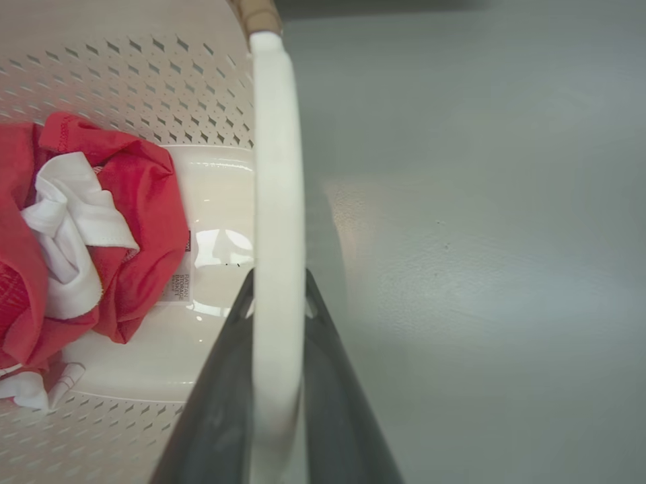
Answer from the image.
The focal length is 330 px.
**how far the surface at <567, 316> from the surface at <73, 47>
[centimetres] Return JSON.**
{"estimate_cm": 29.2}

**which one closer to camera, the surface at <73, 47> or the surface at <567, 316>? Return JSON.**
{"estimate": "surface at <73, 47>"}

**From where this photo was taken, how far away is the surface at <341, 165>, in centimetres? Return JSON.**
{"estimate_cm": 22.5}

